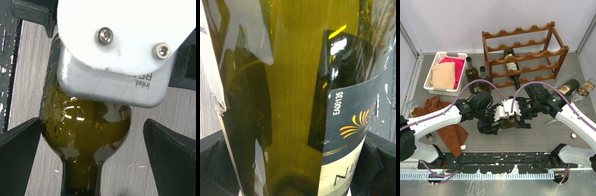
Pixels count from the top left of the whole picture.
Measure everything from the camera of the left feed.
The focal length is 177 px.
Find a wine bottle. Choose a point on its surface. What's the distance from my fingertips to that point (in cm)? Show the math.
Where the fingertips would meet: at (90, 121), depth ≈ 14.9 cm
Wine bottle: at (84, 127), depth ≈ 10.6 cm
Forward = object depth - fingertip depth = 10.6 - 14.9 = -4.3 cm
Right of the fingertips ≈ -0.3 cm
Down from the fingertips ≈ -0.2 cm
Straight-line distance = √(forward² + right² + down²) = √((-4.3)² + (-0.3)² + (-0.2)²) = 4.3 cm
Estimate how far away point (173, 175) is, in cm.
9.3
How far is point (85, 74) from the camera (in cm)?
5.7
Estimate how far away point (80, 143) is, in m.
0.108
